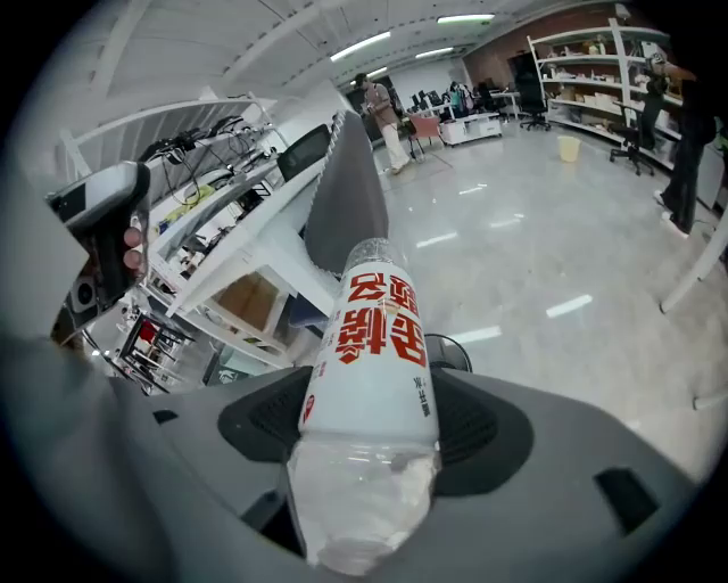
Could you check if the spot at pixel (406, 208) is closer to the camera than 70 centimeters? no
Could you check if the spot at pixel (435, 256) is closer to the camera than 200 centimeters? yes
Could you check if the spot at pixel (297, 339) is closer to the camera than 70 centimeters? no
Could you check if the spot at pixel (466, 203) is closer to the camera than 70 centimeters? no
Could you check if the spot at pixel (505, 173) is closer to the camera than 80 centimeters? no
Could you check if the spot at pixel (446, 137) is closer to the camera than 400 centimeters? yes
